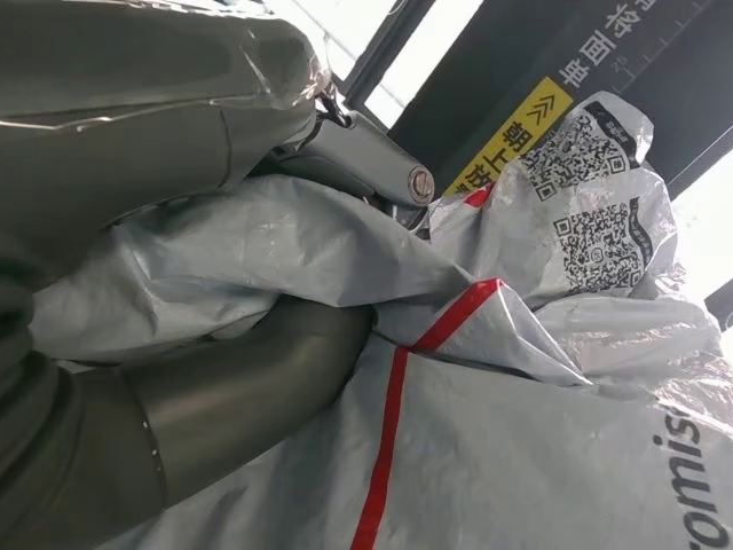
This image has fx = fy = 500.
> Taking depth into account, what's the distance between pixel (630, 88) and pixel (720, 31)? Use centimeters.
Straight line: 4.4 cm.
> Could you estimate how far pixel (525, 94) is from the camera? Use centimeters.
Roughly 27.2 cm.
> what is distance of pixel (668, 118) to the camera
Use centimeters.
24.0 cm from the camera.
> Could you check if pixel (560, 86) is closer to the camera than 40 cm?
yes
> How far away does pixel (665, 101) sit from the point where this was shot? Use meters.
0.239 m, roughly.
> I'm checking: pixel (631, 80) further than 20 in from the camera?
no
